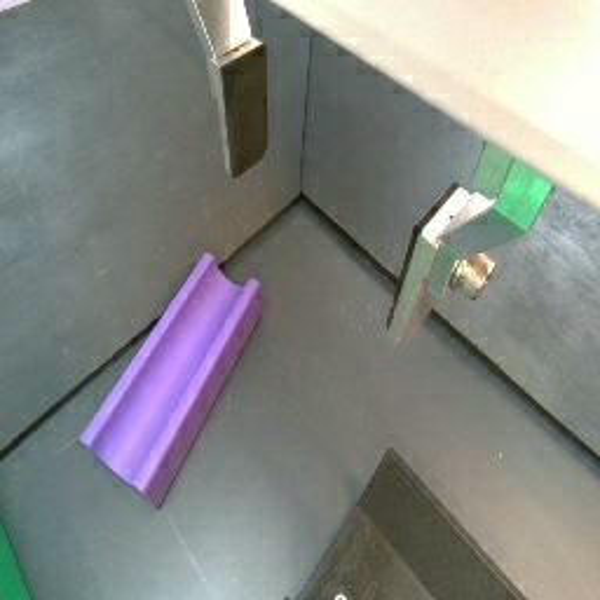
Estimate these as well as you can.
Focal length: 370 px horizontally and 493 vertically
what is distance of the point at (373, 244) to the camera Answer: 0.365 m.
Is the point at (326, 169) nearer the camera than the point at (474, 420), or is it the reverse? Answer: It looks like the point at (474, 420) is nearer.
Please determine how far apart the point at (326, 169) and the point at (549, 308) are. Answer: I'd say 0.226 m.
Is the point at (59, 341) out past 0.6 m from the camera? (yes/no) Answer: no
